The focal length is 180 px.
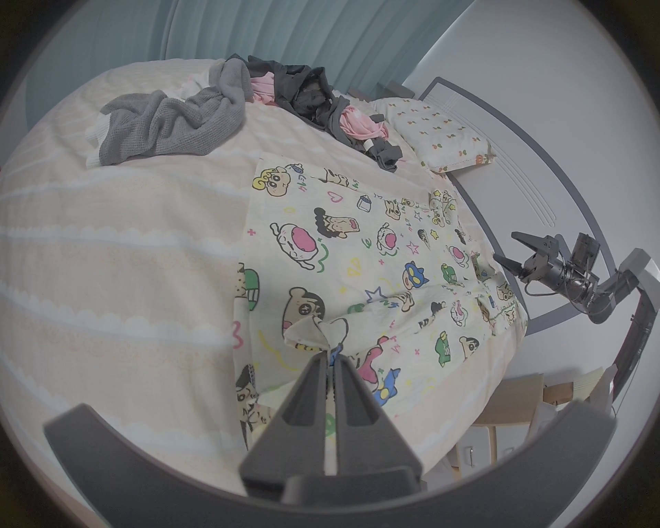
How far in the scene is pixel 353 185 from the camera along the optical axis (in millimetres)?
264

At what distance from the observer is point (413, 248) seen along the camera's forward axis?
0.887 ft

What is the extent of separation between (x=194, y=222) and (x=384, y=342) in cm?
19.7

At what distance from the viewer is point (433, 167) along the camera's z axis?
0.604 metres

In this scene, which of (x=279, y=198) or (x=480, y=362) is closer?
(x=279, y=198)

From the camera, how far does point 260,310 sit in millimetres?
131

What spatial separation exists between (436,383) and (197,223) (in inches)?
11.23

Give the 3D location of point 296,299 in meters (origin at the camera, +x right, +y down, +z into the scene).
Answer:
(-0.027, 0.030, 0.149)

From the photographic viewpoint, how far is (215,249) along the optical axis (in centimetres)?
13.8

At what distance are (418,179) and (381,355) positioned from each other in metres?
0.519

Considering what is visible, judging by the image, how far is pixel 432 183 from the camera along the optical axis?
1.761ft

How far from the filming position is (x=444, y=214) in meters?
0.409

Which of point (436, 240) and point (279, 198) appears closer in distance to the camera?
point (279, 198)

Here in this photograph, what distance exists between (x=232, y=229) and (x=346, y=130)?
34.7 cm

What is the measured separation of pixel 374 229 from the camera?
0.810 ft

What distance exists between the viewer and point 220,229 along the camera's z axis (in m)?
0.148

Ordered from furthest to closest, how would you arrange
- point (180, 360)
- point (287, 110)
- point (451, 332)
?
point (287, 110)
point (451, 332)
point (180, 360)

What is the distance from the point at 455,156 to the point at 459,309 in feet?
2.364

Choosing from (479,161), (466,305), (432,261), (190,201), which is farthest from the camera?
(479,161)

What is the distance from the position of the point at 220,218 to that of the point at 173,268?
63 mm

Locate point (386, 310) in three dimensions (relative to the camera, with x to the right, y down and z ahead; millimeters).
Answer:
(52, 42, 154)

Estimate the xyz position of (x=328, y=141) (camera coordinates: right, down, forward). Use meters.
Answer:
(-0.001, -0.259, 0.333)

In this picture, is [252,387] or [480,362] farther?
[480,362]
